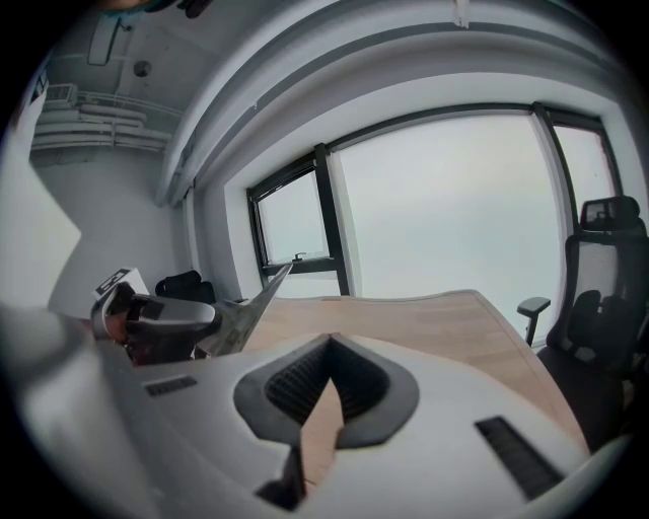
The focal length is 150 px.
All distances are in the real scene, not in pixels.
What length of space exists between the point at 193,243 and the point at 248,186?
0.925 meters

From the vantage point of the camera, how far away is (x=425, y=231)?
0.838 meters

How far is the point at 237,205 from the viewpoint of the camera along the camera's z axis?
1343 millimetres

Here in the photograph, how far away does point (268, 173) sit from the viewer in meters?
1.265

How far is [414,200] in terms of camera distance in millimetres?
842

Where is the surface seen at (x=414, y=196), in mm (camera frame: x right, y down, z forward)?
(535, -377, 838)

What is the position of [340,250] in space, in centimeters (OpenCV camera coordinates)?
(8.6, -4.2, 104.2)

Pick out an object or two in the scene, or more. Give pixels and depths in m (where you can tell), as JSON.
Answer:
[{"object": "chair", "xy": [598, 336]}, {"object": "blade", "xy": [255, 303], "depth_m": 0.133}]

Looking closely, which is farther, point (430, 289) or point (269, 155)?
point (269, 155)

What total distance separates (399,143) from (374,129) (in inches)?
7.44

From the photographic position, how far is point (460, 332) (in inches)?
12.27

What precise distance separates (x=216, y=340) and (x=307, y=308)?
0.656m

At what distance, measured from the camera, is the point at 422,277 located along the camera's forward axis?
88.3 centimetres

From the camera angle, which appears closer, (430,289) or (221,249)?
(430,289)

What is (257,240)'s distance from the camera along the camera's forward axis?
146.3cm

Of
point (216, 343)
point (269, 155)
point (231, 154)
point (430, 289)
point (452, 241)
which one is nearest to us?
point (216, 343)

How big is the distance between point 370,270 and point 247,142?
55.45 inches

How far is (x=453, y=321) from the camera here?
0.368 metres
